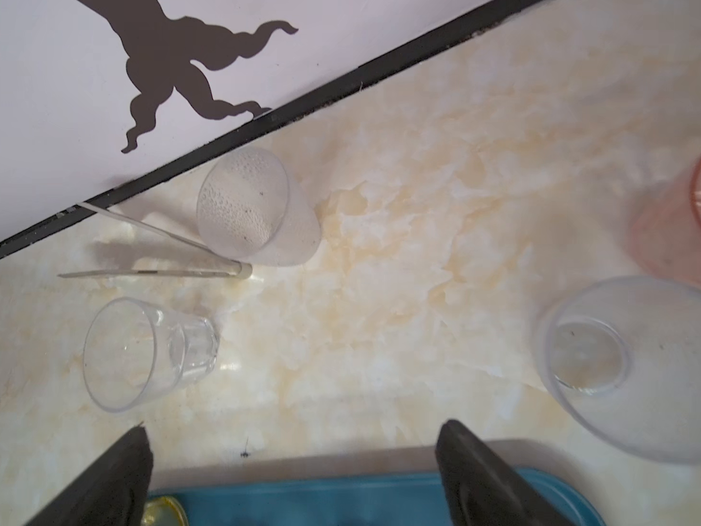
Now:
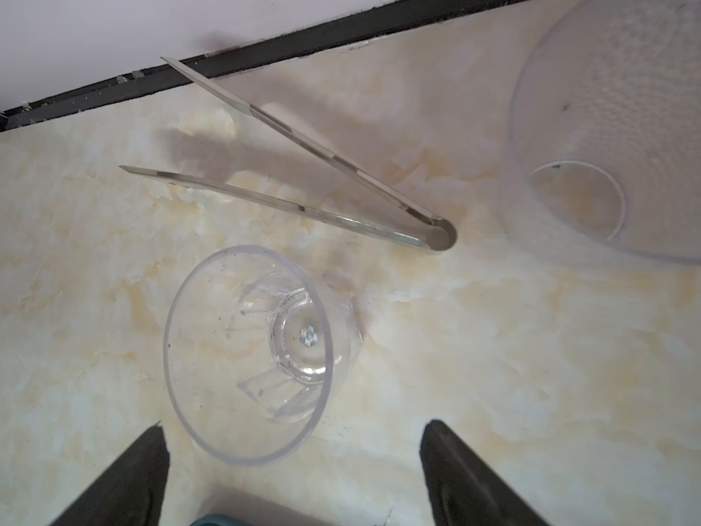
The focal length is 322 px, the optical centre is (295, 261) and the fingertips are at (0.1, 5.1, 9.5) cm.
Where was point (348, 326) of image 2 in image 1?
[206, 334]
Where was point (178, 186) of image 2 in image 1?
[103, 278]
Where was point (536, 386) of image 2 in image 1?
[300, 335]
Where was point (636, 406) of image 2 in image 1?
[339, 328]
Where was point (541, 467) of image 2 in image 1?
[309, 378]
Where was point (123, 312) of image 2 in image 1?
[76, 378]
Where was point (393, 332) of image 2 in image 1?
[233, 331]
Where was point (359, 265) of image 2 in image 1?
[211, 297]
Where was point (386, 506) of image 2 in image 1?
[244, 438]
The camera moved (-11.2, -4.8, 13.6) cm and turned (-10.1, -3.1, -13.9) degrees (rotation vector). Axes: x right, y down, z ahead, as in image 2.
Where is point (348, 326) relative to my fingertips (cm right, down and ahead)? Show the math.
Match in image 1: (206, 334)
Lens distortion: small
Corrected for the turn = (206, 334) rotated by (10.1, 3.1, 13.9) degrees = (218, 255)
Disparity in x = 218 − 348 = -130 px
Pixels from centre = 218 − 295 = -77 px
Depth = (focal length × move right − pixels from centre × move ahead) ÷ disparity = (322 × (-11.2) − (-77) × 13.6) ÷ (-130) = (-3606.4 − (-1047.2)) ÷ (-130) = -2559.2 ÷ (-130) = 19.7 cm
Right of the camera ≈ 3.2 cm
Down from the camera ≈ 3.7 cm
Offset = (right, down, depth) − fingertips = (3.2, 3.7, 19.7) − (0.1, 5.1, 9.5) = (3.1, -1.4, 10.2) cm
Between the fingers? no
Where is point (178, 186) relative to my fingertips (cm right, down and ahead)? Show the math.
Match in image 1: (103, 278)
Lens distortion: small
Corrected for the turn = (103, 278) rotated by (10.1, 3.1, 13.9) degrees = (131, 178)
Disparity in x = 131 − 178 = -47 px
Pixels from centre = 131 − 295 = -164 px
Depth = (focal length × move right − pixels from centre × move ahead) ÷ disparity = (322 × (-11.2) − (-164) × 13.6) ÷ (-47) = (-3606.4 − (-2230.4)) ÷ (-47) = -1376 ÷ (-47) = 29.3 cm
Right of the camera ≈ -10.7 cm
Down from the camera ≈ -6.4 cm
Offset = (right, down, depth) − fingertips = (-10.7, -6.4, 29.3) − (0.1, 5.1, 9.5) = (-10.8, -11.5, 19.8) cm
Between the fingers? no
